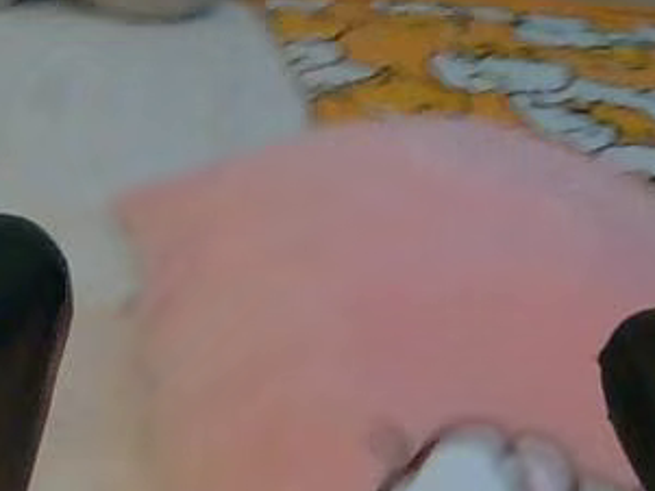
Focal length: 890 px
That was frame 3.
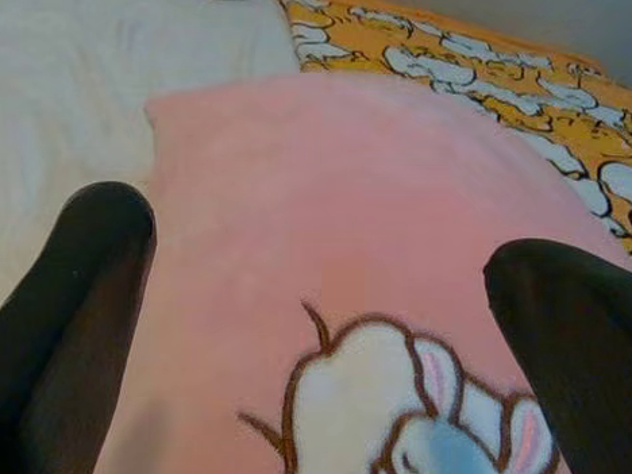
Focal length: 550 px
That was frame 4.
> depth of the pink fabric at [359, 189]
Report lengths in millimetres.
226
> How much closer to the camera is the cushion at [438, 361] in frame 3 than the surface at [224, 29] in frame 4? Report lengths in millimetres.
612
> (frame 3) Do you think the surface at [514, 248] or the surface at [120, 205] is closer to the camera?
surface at [514, 248]
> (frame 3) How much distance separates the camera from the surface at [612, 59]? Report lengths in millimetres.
1135
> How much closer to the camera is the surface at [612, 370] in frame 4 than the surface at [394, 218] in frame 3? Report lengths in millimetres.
234
